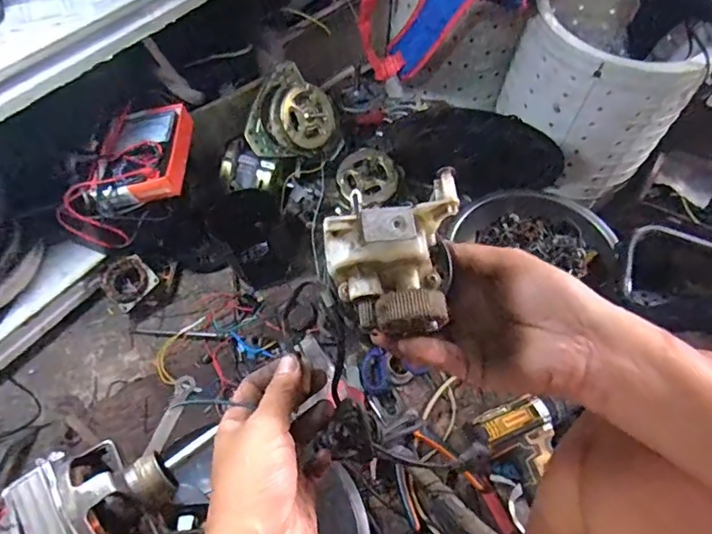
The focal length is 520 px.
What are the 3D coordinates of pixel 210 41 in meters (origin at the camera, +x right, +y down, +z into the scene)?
(-0.251, -0.389, 0.904)

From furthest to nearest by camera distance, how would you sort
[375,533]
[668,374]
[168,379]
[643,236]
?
[643,236] → [168,379] → [375,533] → [668,374]

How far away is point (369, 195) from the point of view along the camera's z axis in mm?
935

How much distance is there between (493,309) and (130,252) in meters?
0.691

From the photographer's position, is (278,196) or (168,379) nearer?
(168,379)

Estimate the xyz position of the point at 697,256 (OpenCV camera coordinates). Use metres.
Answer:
(0.571, -0.018, 0.878)

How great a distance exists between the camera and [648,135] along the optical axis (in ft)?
2.675

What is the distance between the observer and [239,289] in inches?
35.56

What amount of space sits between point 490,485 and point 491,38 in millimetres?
692

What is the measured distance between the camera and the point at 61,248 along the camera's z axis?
85.2 cm

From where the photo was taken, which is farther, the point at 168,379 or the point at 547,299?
the point at 168,379

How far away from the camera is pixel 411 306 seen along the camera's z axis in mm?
270

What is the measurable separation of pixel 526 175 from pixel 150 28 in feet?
1.911

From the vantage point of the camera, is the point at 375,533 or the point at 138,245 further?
the point at 138,245

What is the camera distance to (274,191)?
93.5 cm

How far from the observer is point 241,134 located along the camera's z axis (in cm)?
87.9

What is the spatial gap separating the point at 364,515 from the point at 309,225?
486 millimetres

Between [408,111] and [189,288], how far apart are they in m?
0.507

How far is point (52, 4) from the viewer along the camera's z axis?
25.30 inches

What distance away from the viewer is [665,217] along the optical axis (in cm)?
89.9

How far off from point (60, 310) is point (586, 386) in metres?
0.772

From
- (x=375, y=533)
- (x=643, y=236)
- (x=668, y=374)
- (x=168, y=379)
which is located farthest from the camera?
(x=643, y=236)

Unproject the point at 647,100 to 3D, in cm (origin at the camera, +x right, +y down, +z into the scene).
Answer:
(41.1, -23.5, 73.9)
